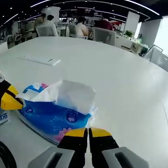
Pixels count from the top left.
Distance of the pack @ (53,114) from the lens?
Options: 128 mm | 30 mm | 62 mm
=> 128 mm
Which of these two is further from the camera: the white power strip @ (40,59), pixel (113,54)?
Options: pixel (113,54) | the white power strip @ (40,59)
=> pixel (113,54)
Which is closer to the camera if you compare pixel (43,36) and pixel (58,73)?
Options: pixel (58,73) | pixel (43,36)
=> pixel (58,73)
